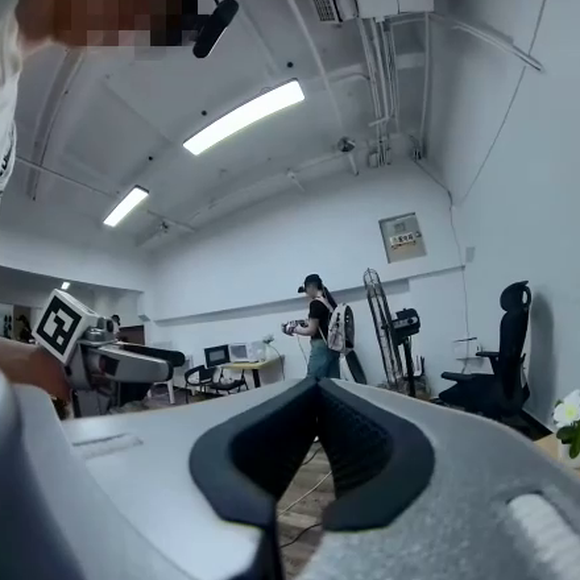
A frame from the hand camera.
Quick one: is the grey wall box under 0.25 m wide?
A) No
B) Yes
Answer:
A
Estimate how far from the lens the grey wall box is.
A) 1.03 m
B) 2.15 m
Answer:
B
